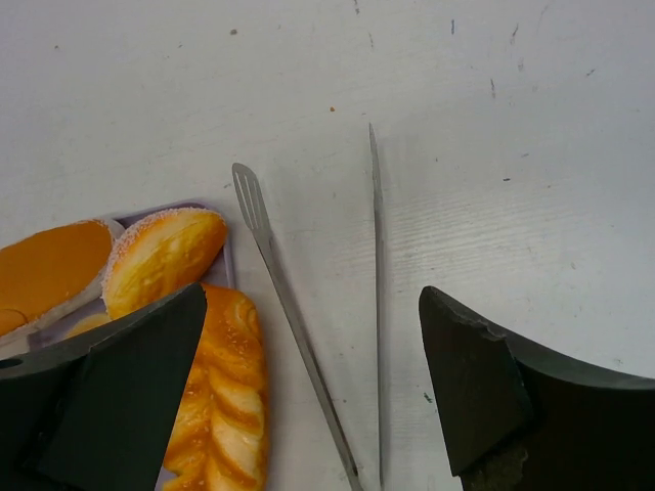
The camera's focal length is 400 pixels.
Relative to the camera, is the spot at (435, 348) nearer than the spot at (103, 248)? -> Yes
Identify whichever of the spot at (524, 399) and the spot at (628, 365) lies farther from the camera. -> The spot at (628, 365)
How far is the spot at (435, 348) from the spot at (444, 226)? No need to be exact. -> Around 179 millimetres
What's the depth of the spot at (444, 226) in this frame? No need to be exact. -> Around 294 millimetres
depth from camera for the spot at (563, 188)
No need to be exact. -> Around 274 millimetres
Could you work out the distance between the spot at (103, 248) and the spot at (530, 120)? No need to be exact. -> Around 346 millimetres
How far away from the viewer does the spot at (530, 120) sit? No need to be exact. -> Around 284 millimetres
